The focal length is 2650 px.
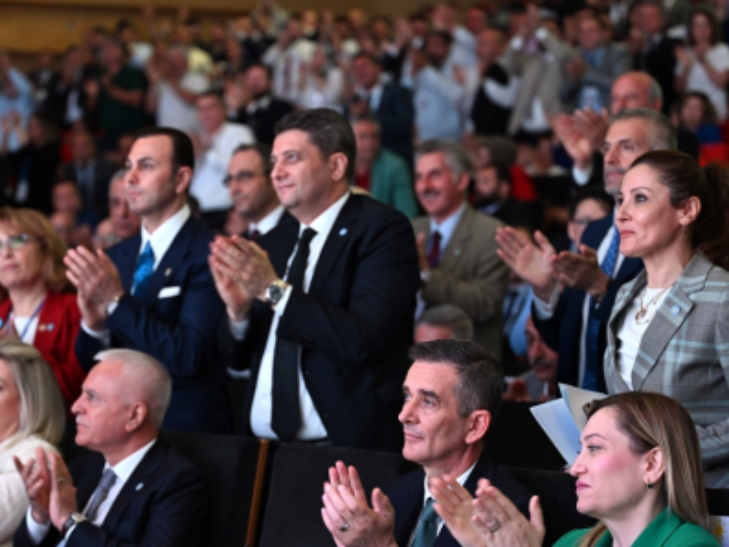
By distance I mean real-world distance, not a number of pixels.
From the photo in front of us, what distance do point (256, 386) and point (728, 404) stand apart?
1.81m

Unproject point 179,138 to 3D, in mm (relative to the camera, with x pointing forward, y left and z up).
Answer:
(7831, 548, 399)

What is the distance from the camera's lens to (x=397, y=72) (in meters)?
20.1

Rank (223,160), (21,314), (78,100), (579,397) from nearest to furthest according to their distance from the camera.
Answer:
(579,397) → (21,314) → (223,160) → (78,100)

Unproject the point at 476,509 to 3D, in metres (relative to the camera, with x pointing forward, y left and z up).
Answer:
(4.24, -0.18, -0.38)

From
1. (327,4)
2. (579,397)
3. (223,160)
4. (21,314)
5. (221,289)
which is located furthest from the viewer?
(327,4)

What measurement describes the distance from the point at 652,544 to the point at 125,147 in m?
13.3

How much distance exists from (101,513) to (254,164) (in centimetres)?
358

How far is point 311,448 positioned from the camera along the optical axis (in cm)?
604

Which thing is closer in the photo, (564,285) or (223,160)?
(564,285)

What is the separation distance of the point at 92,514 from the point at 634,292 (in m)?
1.55

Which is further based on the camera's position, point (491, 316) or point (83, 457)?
point (491, 316)

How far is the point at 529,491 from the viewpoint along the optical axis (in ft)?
16.9

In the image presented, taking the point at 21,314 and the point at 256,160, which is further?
the point at 256,160

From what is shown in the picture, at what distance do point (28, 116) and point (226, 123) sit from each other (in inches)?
245

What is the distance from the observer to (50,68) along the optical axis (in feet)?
75.4

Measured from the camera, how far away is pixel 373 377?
6.56 m

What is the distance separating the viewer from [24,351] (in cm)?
732

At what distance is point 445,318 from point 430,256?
5.08 feet

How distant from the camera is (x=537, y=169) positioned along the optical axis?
16090mm

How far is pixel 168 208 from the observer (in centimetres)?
776

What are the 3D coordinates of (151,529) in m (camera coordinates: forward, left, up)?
(6.13, 0.49, -0.59)

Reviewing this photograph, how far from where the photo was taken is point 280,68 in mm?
21328
